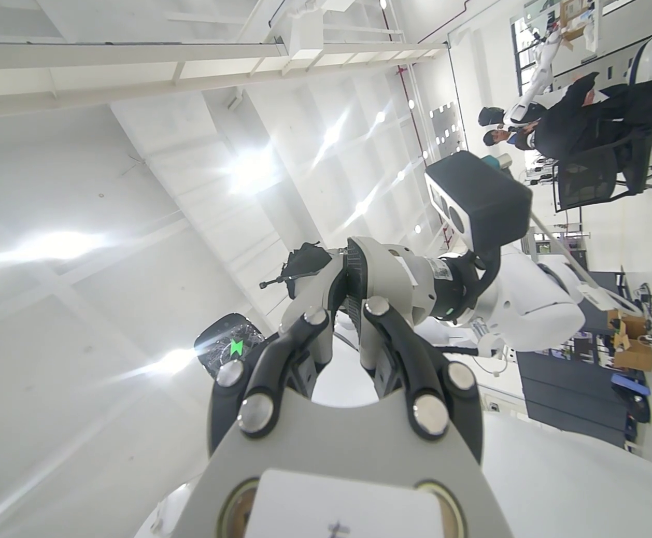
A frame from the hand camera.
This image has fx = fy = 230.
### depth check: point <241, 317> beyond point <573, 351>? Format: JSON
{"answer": false}

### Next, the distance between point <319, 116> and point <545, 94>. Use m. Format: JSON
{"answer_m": 4.5}

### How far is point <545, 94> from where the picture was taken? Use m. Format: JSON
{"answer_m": 1.8}

